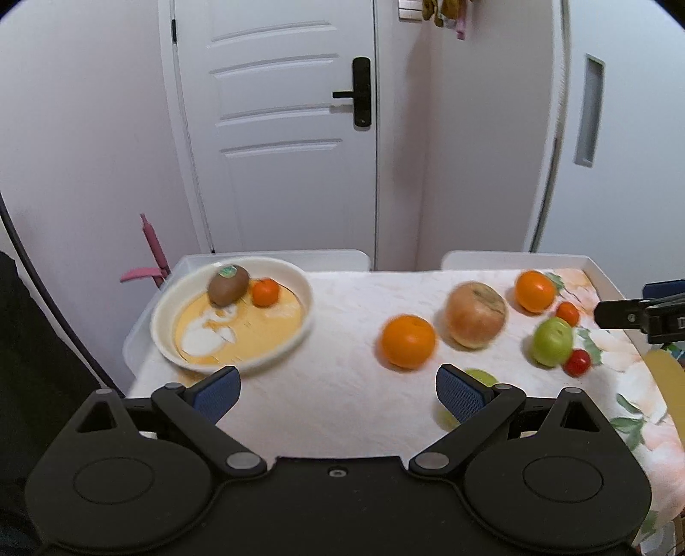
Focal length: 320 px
The image puts the white plate seen at (174, 300) at a depth of 37.9 cm.
The image puts the kiwi seen at (228, 285) at a depth of 38.6 cm.
The image puts the spot at (221, 150) at a depth of 115.3 cm.
The image puts the spot at (204, 294) at a depth of 41.6 cm.
The image puts the small mandarin seen at (264, 292) at a depth of 38.4 cm.
The image puts the spot at (585, 187) at a depth of 42.3 cm.
